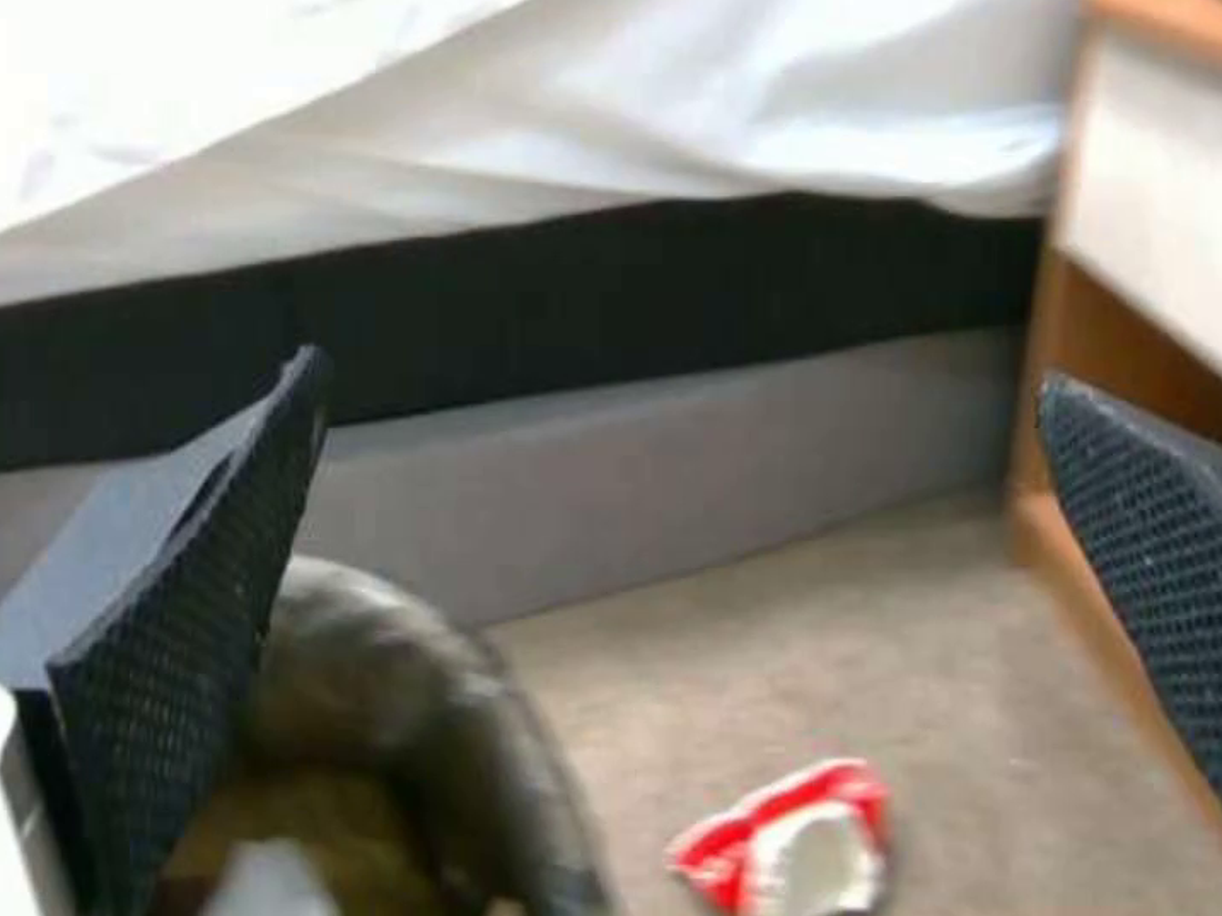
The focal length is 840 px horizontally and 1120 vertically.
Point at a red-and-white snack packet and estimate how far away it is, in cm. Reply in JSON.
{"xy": [789, 860], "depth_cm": 60.5}
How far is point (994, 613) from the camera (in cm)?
79.6
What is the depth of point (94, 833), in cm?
7.3
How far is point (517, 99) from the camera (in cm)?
63.6
